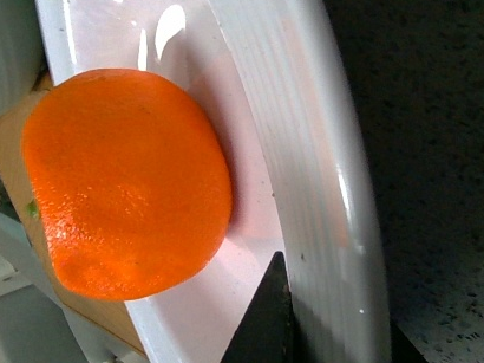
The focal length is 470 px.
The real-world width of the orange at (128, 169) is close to 0.054 meters.
